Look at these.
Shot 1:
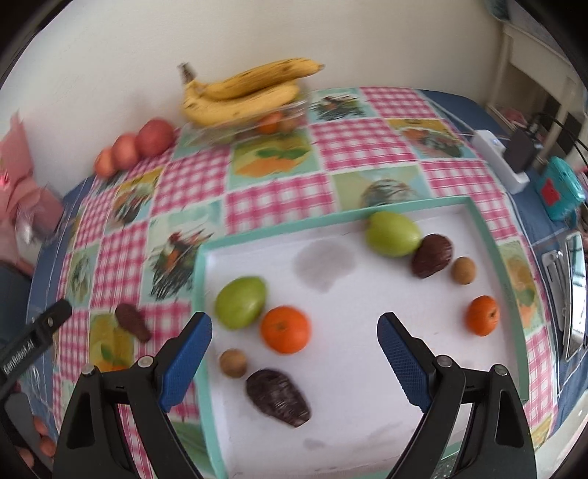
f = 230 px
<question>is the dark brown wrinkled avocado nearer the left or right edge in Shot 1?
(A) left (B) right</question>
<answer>B</answer>
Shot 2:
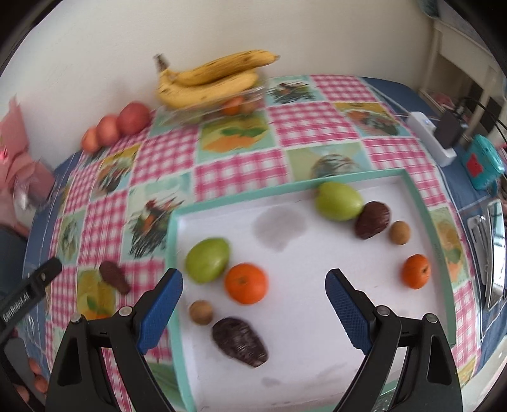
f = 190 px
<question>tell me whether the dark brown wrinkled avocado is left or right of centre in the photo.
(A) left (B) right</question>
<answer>B</answer>
